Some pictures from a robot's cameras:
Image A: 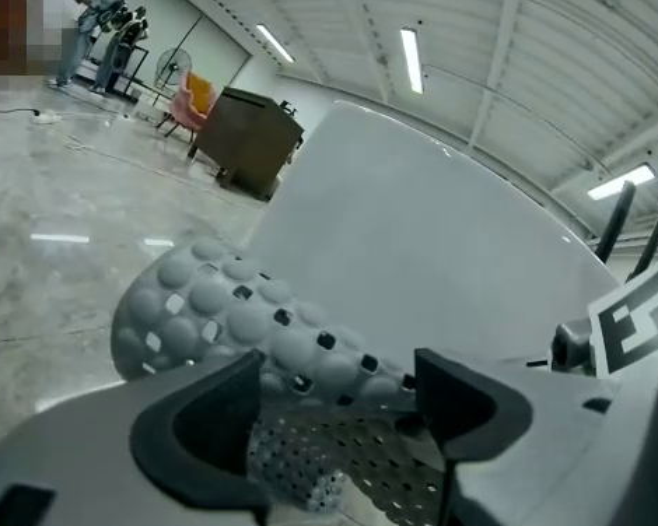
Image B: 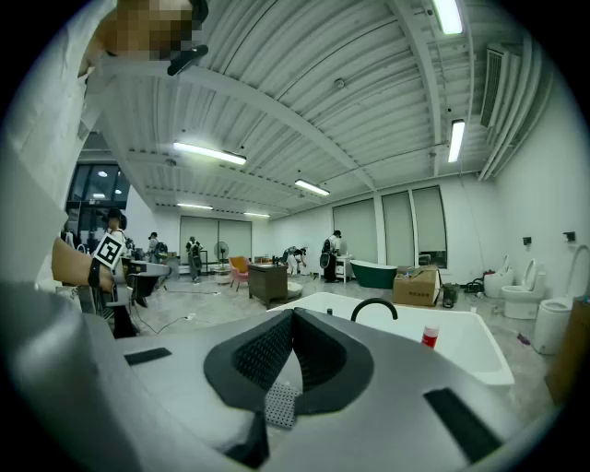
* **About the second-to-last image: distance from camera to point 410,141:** 0.3 meters.
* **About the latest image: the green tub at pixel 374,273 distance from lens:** 3.3 meters.
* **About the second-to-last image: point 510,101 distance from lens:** 1.8 meters.
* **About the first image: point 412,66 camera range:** 2.1 meters.
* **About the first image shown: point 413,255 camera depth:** 0.3 meters.
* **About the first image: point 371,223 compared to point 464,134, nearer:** Point 371,223.
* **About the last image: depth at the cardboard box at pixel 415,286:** 1.9 meters.
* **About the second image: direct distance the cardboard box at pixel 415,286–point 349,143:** 2.8 meters.
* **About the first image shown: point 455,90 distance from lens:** 2.4 meters.
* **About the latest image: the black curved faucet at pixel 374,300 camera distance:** 0.5 meters.
